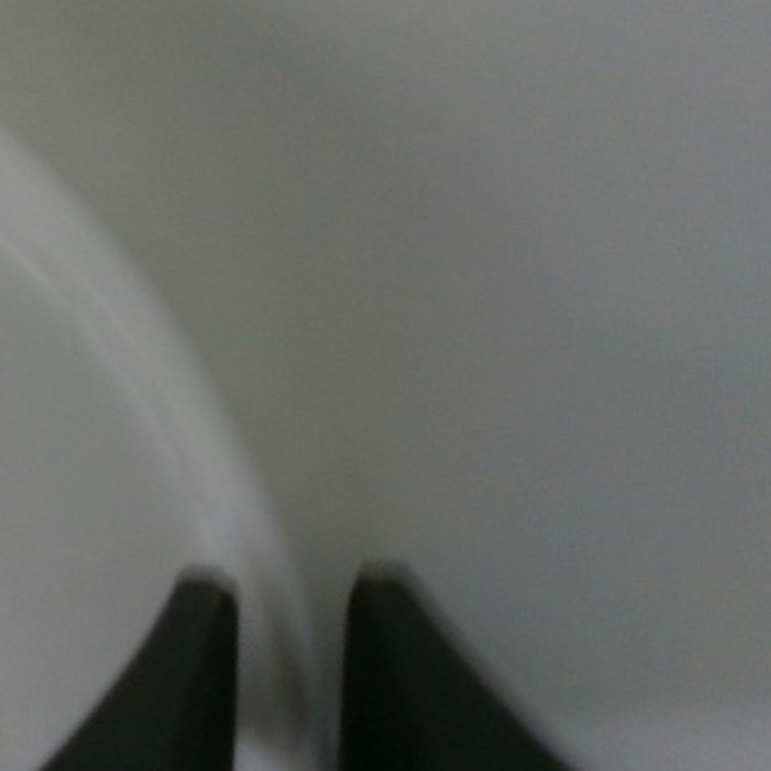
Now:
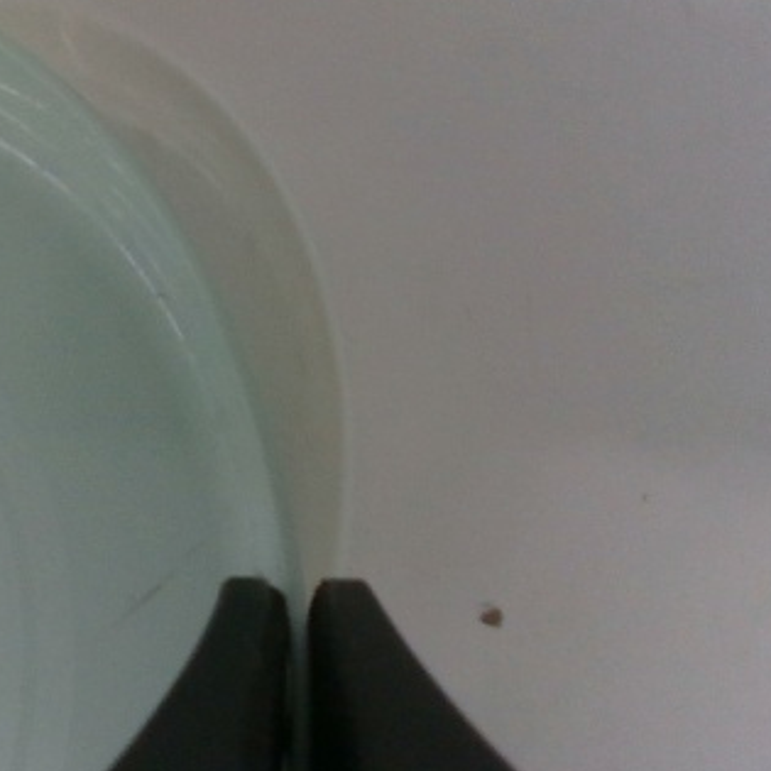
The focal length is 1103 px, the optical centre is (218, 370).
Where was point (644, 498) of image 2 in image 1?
out of view
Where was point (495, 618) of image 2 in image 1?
out of view
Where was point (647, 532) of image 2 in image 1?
out of view
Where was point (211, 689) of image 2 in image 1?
on the gripper
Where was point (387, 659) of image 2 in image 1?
on the gripper
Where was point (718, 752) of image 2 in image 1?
out of view
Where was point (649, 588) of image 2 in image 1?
out of view
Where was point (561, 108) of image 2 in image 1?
out of view
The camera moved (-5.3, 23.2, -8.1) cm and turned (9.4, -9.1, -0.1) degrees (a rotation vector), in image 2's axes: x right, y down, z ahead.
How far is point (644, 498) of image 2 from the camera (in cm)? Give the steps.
Match in image 1: out of view, so can't triangulate
Estimated depth: about 15.5 cm
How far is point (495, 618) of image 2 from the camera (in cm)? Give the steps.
Match in image 1: out of view, so can't triangulate
Estimated depth: about 16.1 cm
